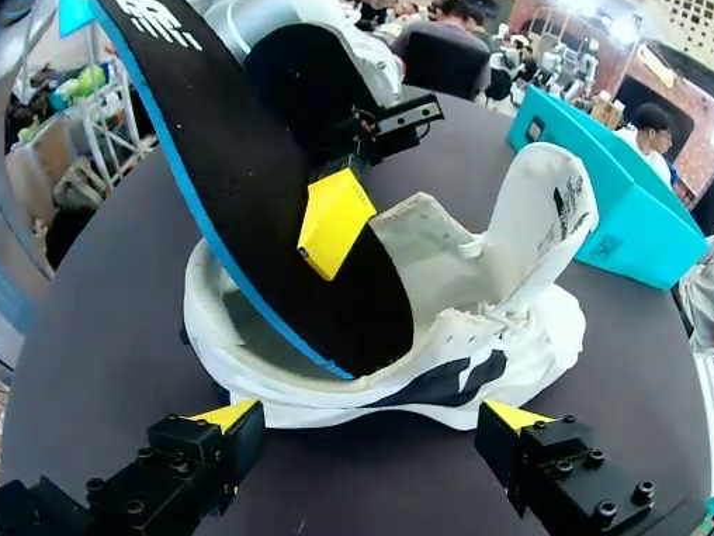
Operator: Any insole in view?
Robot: yes
